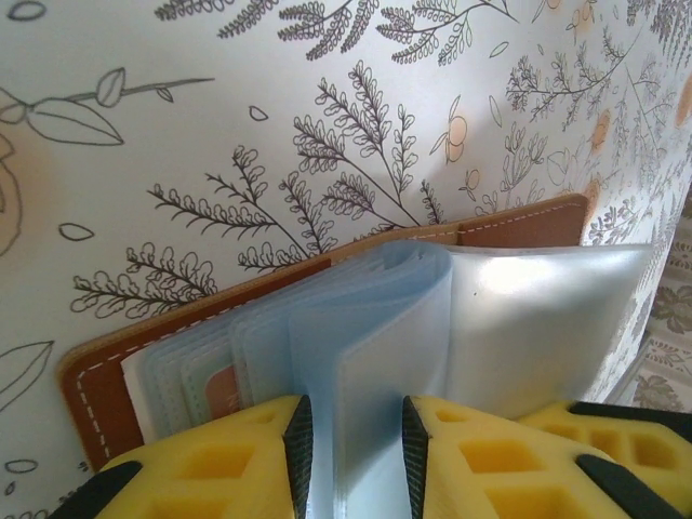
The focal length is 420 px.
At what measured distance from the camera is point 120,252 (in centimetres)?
7.0

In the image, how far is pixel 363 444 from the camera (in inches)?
3.82

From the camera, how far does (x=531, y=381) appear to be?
0.15 m

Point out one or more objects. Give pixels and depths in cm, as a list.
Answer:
- brown stitched cover (92, 378): 7.2 cm

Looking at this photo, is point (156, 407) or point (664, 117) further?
point (664, 117)

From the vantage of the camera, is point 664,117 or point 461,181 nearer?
point 461,181

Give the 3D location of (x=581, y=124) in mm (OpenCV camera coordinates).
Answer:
(106, -62, 191)

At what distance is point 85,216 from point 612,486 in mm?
85

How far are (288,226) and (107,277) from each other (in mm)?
37

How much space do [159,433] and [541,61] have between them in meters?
0.16

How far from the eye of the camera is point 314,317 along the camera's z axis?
0.291 ft

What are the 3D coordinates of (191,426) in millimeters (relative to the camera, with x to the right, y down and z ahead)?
(-32, 34, 85)

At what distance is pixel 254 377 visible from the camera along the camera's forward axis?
0.09 m

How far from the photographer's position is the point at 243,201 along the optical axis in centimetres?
8.4

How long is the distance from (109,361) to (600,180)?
0.25 m

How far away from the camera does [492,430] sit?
0.07 meters

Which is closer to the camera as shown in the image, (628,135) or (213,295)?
(213,295)

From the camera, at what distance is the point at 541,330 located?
0.14 meters
